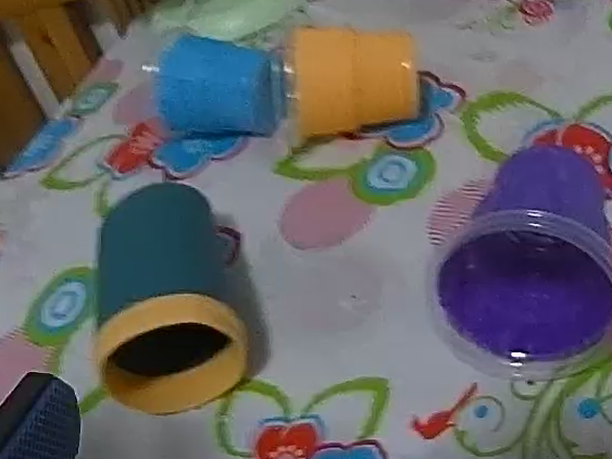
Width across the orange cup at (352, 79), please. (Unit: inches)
roughly 2.8 inches

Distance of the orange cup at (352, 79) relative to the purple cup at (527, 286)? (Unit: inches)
My estimate is 6.4 inches.

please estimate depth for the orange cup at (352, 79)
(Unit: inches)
The depth is 14.7 inches.

